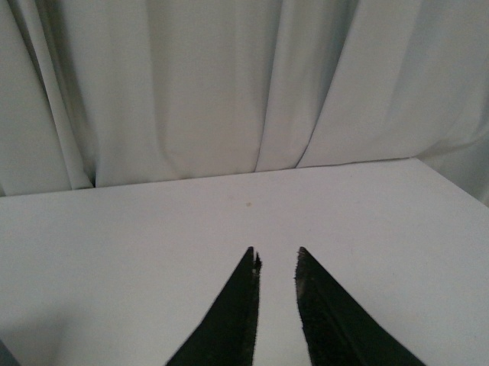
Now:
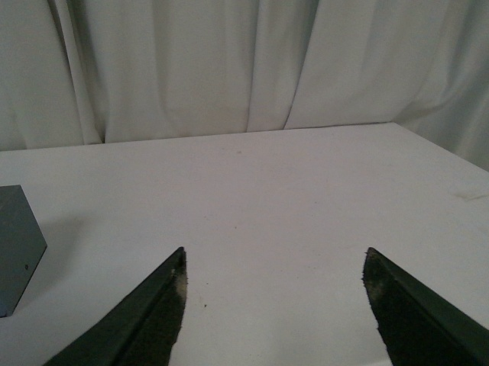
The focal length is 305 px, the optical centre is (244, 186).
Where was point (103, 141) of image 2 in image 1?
[93, 185]
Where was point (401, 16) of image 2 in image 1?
[439, 53]
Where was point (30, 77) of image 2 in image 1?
[5, 122]
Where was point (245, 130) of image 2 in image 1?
[254, 169]
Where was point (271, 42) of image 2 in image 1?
[289, 81]
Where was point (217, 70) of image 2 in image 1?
[225, 110]
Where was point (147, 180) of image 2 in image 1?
[143, 247]
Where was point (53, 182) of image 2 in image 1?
[33, 250]
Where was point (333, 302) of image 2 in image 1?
out of view
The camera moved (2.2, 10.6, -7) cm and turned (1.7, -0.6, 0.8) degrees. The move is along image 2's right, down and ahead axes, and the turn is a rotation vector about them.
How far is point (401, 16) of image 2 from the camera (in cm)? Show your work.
Same point in image 1: (439, 53)
Lens distortion: small
With the camera's turn undone = (439, 53) rotated by (-1.7, 0.6, -0.8) degrees = (439, 60)
Parallax in y = 60 - 16 = 44 px
Pixels from centre = 60 - 186 = -126 px
Depth = (focal length × move down - pixels from centre × move ahead) / parallax = (305 × 10.6 - (-126) × (-7)) / 44 = (3233 - 882) / 44 = 2351 / 44 = 53.4 cm
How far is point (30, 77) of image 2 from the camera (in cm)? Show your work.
Same point in image 1: (5, 122)
Lens distortion: small
With the camera's turn undone = (5, 122) rotated by (-1.7, 0.6, -0.8) degrees = (11, 135)
Parallax in y = 135 - 77 = 58 px
Pixels from centre = 135 - 186 = -51 px
Depth = (focal length × move down - pixels from centre × move ahead) / parallax = (305 × 10.6 - (-51) × (-7)) / 58 = (3233 - 357) / 58 = 2876 / 58 = 49.6 cm
